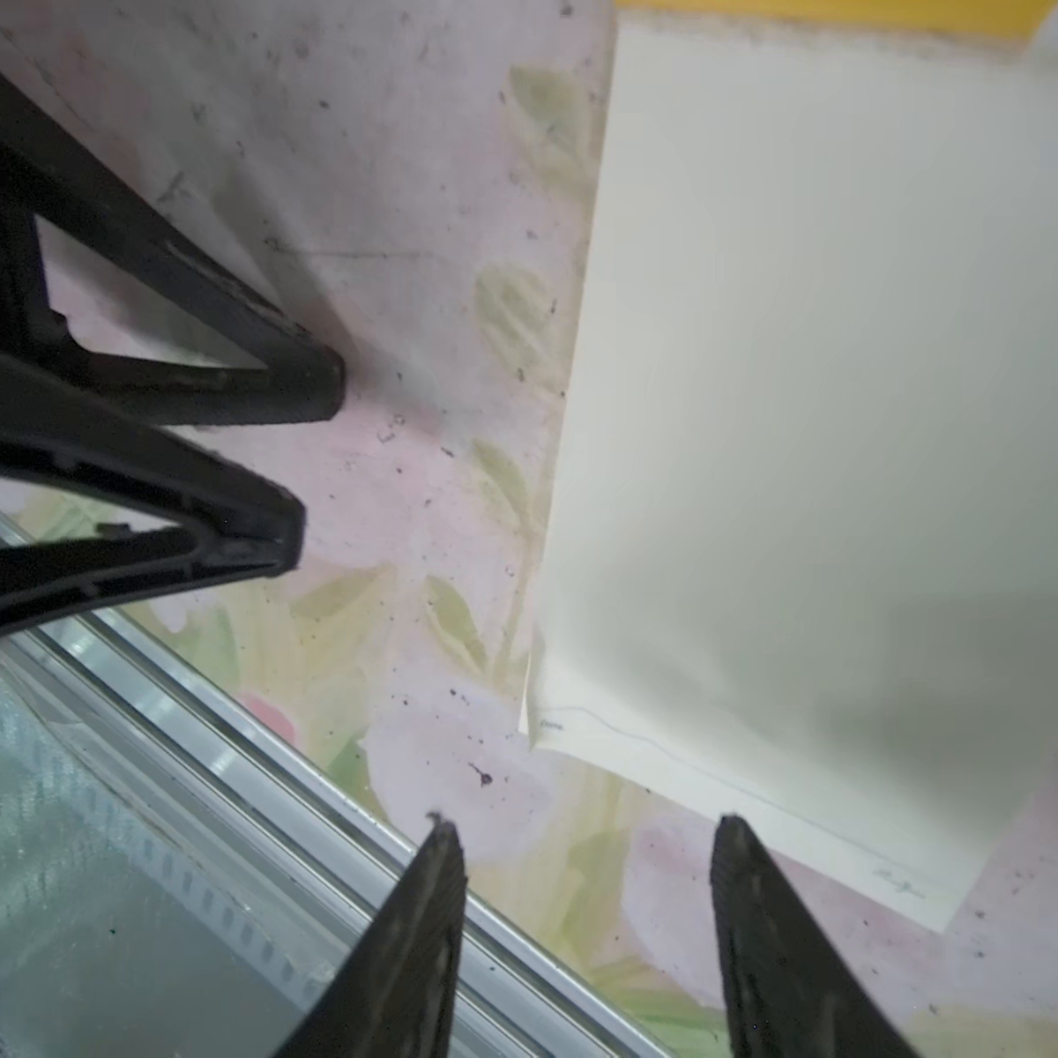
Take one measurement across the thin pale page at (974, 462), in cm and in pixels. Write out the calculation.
Physical size ≈ 14.5 cm
Edge pixels: (909, 916), (1032, 60)
Size in the image = √((1032 − 909)² + (916 − 60)²) = 865 px
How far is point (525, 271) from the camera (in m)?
0.112
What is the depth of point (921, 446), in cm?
9.7
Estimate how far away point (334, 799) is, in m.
0.194
